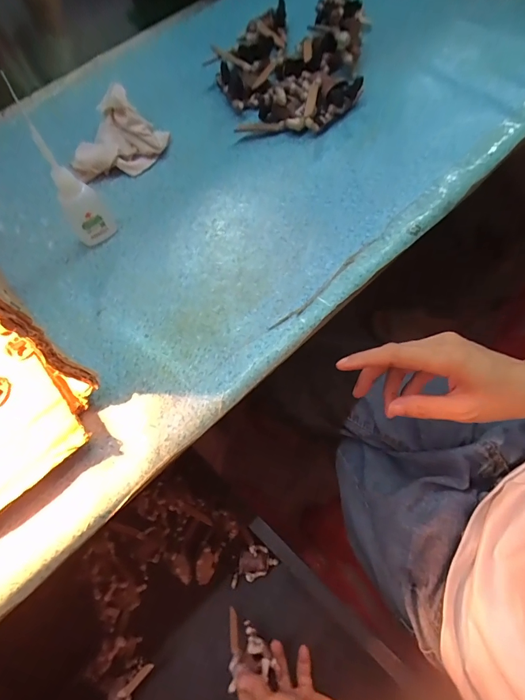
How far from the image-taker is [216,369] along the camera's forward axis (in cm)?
26.8

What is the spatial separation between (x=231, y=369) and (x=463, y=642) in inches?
12.61

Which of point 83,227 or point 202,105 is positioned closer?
point 83,227

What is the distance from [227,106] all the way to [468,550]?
0.493 meters

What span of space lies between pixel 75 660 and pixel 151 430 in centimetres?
37.5

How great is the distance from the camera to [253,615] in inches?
19.02

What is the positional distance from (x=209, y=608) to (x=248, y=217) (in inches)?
18.88

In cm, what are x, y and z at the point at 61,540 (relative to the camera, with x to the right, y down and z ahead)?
(-12.4, 11.7, 22.8)

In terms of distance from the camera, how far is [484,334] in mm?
927

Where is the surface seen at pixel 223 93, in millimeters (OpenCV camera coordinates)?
(-41, -264, 380)

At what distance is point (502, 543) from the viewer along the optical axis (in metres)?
0.332

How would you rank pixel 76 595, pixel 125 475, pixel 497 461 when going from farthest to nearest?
pixel 76 595
pixel 497 461
pixel 125 475

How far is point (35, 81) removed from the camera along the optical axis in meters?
1.057

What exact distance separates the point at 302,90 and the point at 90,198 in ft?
0.729

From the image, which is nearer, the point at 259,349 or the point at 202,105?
the point at 259,349

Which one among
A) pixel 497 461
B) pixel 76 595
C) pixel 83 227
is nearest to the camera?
pixel 83 227

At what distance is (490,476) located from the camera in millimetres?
393

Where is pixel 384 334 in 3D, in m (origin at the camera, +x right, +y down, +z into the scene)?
(0.317, -0.040, 0.959)

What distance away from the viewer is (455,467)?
1.278 feet

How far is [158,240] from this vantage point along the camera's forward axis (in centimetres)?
31.7

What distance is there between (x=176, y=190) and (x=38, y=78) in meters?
1.095

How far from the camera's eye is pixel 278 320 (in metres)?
0.280

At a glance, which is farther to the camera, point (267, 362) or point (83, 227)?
point (83, 227)
